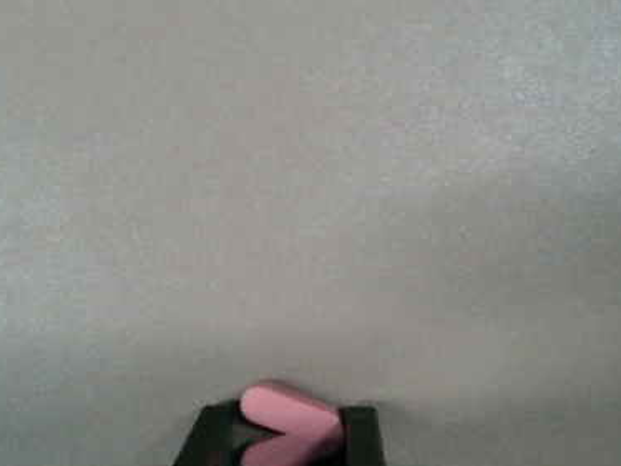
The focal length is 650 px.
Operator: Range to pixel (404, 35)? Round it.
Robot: ~16 centimetres.
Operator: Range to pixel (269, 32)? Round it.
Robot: ~16 centimetres.
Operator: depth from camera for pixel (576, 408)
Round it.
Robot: ~16 centimetres.
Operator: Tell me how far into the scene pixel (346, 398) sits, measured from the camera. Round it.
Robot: ~16 centimetres.
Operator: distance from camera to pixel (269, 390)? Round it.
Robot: ~15 centimetres.
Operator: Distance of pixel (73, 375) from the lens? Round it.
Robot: ~16 centimetres.
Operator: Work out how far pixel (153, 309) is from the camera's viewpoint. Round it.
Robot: ~16 centimetres.
